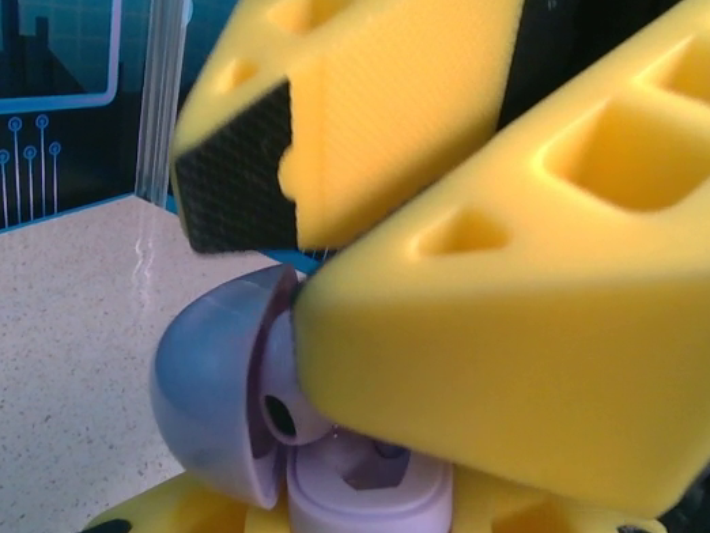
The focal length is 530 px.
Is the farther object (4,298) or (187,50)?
(187,50)

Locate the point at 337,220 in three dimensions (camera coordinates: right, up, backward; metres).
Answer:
(-0.002, 0.006, -0.067)

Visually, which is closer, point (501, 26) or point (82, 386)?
point (501, 26)

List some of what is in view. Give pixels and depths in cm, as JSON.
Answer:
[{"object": "lilac earbud", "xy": [286, 386], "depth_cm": 5.8}, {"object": "domed lid", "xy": [203, 396], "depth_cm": 5.6}, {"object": "lilac charging case", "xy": [365, 524], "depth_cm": 5.3}]

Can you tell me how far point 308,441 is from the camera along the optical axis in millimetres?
61

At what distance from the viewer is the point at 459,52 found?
0.065 m

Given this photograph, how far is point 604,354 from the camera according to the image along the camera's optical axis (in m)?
0.038

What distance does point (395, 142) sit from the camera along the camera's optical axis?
0.215 feet

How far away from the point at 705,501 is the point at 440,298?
41.9 cm

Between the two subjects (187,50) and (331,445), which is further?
(187,50)

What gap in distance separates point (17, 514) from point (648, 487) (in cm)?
44.0

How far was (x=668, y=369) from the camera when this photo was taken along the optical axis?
0.122 ft

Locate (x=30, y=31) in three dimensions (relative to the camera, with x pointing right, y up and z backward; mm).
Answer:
(-380, 275, -623)

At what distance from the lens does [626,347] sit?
37 mm

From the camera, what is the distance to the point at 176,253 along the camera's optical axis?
72.8 centimetres

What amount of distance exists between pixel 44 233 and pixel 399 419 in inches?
29.97

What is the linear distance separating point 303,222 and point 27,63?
28.69 inches

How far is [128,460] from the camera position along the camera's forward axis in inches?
16.76
